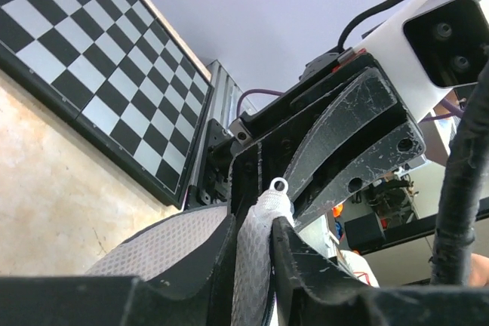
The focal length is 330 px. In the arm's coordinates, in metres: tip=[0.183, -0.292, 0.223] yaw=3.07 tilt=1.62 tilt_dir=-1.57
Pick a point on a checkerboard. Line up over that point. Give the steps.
Checkerboard: pixel (95, 47)
Where the gripper would land: (255, 222)
Offset right in the picture ≈ -0.080 m
Offset up in the picture ≈ 0.298 m
Picture right, in the arm's axes = (cos(yaw), sin(yaw)) = (cos(3.07), sin(3.07)) = (-0.997, 0.072)
Picture up, in the arm's axes = (-sin(yaw), cos(yaw)) = (-0.072, -0.997)
Move = offset right * picture right + offset up * picture up = -0.080 * (-0.997, 0.072) + 0.298 * (-0.072, -0.997) = (0.058, -0.303) m
Goal = tip + move = (0.183, -0.292) + (0.058, -0.303) = (0.241, -0.595) m
Length of the move = sqrt(0.058^2 + (-0.303)^2) = 0.309 m
Lined up before the move (within 0.02 m)? 0.309 >= 0.02, so no
